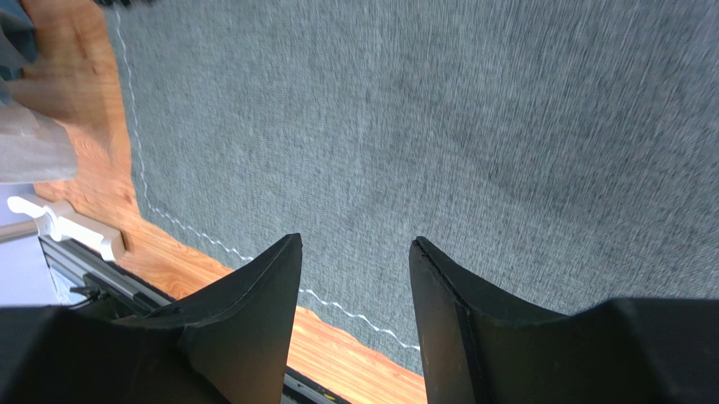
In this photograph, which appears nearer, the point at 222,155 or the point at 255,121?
the point at 255,121

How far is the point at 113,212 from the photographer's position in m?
0.459

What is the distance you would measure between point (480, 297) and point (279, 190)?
208 mm

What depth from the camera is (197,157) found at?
1.036 feet

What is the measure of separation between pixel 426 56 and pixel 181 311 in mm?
158

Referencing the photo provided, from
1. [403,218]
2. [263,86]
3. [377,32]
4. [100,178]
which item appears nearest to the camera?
[377,32]

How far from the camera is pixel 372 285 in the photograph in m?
0.244

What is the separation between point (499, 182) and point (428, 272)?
0.304 ft

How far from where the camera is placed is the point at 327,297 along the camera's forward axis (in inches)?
10.77

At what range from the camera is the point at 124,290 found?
1.686 ft

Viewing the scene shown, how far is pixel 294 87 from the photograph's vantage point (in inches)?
9.10

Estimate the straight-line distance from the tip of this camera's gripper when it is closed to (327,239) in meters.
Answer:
0.108

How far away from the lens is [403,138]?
19.9 cm

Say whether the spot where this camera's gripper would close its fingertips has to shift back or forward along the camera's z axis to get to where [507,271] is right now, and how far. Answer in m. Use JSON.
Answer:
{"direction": "forward", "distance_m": 0.039}

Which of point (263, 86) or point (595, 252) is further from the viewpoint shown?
point (263, 86)

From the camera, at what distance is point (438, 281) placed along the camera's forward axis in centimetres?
9.3

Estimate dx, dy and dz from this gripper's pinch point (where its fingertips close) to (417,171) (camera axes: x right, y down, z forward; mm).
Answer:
(35, -33, 51)

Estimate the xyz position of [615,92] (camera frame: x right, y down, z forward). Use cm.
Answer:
(10.3, -4.3, 14.2)

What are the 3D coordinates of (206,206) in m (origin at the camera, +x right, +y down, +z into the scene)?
(-0.136, 0.005, 0.332)

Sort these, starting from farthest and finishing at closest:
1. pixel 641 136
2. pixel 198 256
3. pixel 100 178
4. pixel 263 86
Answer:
pixel 100 178 → pixel 198 256 → pixel 263 86 → pixel 641 136

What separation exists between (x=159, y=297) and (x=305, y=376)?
0.244 meters

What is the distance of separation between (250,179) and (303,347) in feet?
0.496

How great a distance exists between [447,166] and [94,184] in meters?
0.478

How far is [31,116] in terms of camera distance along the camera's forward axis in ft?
1.429

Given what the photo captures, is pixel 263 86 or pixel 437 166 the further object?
pixel 263 86

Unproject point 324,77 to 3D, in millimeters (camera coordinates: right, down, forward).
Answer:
(-18, -74, 216)

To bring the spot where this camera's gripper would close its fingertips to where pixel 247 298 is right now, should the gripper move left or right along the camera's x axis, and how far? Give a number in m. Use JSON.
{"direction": "left", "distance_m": 0.024}
